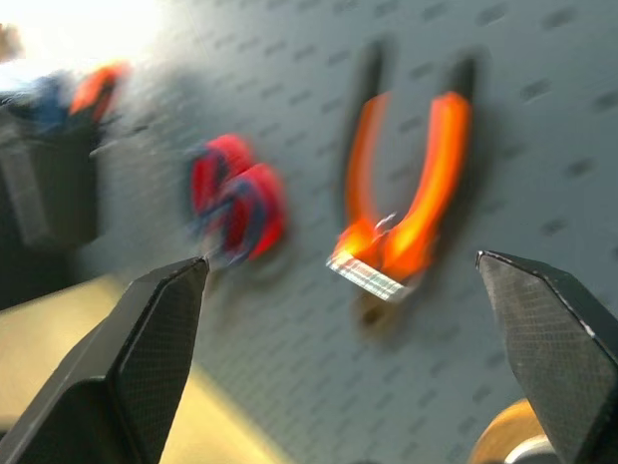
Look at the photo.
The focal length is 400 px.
### I'm trying to figure out if point (599,377) or point (262,382) is closer to the camera. Which?
point (599,377)

### For this image, determine the depth of point (501,15).
Roughly 159 mm from the viewpoint.

### Identify whichever of point (512,232) and point (278,433) lies farther from the camera.
It would be point (278,433).

